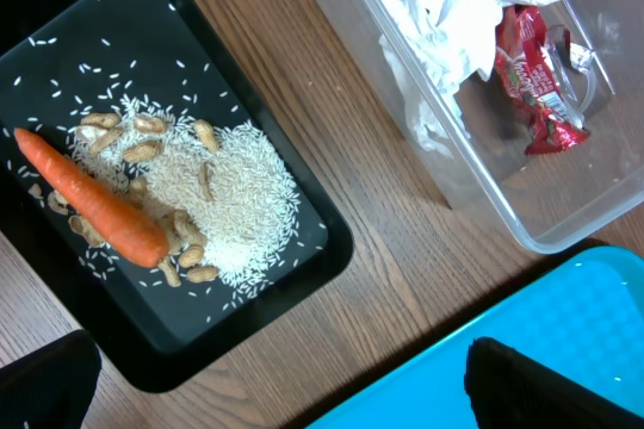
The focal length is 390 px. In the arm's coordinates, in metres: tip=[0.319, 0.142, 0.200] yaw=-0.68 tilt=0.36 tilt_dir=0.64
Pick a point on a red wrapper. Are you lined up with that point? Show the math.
Red wrapper: pixel (522, 61)
Where the gripper would land: (258, 231)
Gap right in the picture ≈ 0.173 m
Gap up in the picture ≈ 0.120 m
Picture right, in the arm's axes = (cos(yaw), sin(yaw)) = (cos(-0.68), sin(-0.68)) = (0.778, -0.629)
Picture up, in the arm's axes = (-sin(yaw), cos(yaw)) = (0.629, 0.778)
Move = gap right × picture right + gap up × picture up = 0.173 × (0.778, -0.629) + 0.120 × (0.629, 0.778) = (0.210, -0.015) m
Target = tip + move = (0.319, 0.142) + (0.210, -0.015) = (0.529, 0.127) m
Distance to move = √(0.210² + (-0.015)²) = 0.211 m
Lined up (within 0.02 m)? 0.211 ≥ 0.02, so no
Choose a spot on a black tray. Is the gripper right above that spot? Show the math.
Black tray: pixel (156, 353)
Where the gripper would land: (258, 231)
Gap right in the picture ≈ -0.079 m
Gap up in the picture ≈ -0.099 m
Picture right, in the arm's axes = (cos(yaw), sin(yaw)) = (cos(-0.68), sin(-0.68)) = (0.778, -0.629)
Picture up, in the arm's axes = (-sin(yaw), cos(yaw)) = (0.629, 0.778)
Move = gap right × picture right + gap up × picture up = -0.079 × (0.778, -0.629) + (-0.099) × (0.629, 0.778) = (-0.124, -0.027) m
Target = tip + move = (0.319, 0.142) + (-0.124, -0.027) = (0.195, 0.115) m
Distance to move = √((-0.124)² + (-0.027)²) = 0.127 m
Lined up (within 0.02 m)? 0.127 ≥ 0.02, so no
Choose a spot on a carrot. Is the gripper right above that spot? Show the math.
Carrot: pixel (122, 224)
Where the gripper would land: (258, 231)
Gap right in the picture ≈ -0.093 m
Gap up in the picture ≈ 0.008 m
Picture right, in the arm's axes = (cos(yaw), sin(yaw)) = (cos(-0.68), sin(-0.68)) = (0.778, -0.629)
Picture up, in the arm's axes = (-sin(yaw), cos(yaw)) = (0.629, 0.778)
Move = gap right × picture right + gap up × picture up = -0.093 × (0.778, -0.629) + 0.008 × (0.629, 0.778) = (-0.067, 0.065) m
Target = tip + move = (0.319, 0.142) + (-0.067, 0.065) = (0.252, 0.207) m
Distance to move = √((-0.067)² + 0.065²) = 0.093 m
Lined up (within 0.02 m)? 0.093 ≥ 0.02, so no
